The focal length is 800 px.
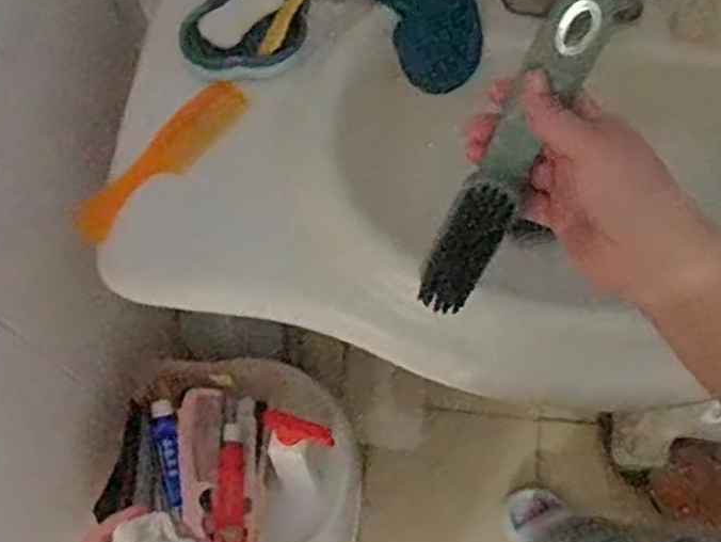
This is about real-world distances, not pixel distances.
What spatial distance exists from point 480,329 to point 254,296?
7.52 inches

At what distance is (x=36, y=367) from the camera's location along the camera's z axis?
85.6 centimetres

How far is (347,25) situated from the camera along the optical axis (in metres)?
0.735

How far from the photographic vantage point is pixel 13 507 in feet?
2.549

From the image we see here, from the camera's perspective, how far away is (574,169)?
0.429m

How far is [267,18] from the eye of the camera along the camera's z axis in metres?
0.747

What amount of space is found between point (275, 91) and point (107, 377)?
0.419 metres

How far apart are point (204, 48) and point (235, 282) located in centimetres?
22.4

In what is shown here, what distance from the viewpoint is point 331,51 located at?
730mm

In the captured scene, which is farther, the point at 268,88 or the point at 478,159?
the point at 268,88

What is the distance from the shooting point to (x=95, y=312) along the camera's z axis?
0.941m

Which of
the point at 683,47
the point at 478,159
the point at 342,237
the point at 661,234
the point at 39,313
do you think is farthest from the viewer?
the point at 39,313

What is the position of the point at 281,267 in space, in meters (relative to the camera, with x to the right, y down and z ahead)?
(-0.068, -0.003, 0.685)

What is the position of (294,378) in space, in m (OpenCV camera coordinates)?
(-0.088, 0.143, 1.066)

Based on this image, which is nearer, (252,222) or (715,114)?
(252,222)

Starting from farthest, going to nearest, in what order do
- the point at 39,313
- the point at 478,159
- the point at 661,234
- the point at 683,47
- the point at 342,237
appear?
the point at 39,313
the point at 683,47
the point at 342,237
the point at 478,159
the point at 661,234

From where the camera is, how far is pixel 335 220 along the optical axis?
0.689 m

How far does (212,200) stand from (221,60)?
13.5cm

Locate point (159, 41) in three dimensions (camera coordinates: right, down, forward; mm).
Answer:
(-189, -216, 750)

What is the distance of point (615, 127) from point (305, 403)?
0.720 m

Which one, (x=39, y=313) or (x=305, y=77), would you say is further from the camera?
(x=39, y=313)

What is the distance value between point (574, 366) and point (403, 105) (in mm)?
282

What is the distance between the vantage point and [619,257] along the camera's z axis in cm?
42.4
